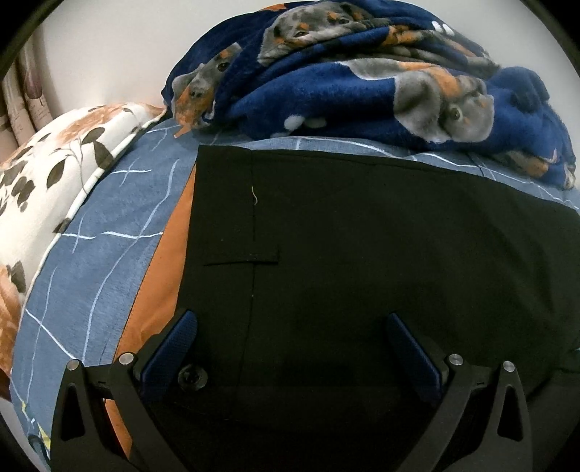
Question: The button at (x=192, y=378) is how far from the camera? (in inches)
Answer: 3.6 inches

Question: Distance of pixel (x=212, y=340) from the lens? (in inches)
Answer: 4.2 inches

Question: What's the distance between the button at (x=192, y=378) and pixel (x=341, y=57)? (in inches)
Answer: 11.5 inches

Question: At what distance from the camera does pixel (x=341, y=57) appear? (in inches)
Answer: 6.5 inches

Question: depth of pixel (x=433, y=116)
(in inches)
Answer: 6.5 inches

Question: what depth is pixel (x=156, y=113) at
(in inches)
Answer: 14.2 inches

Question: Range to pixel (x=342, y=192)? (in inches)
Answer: 6.3 inches

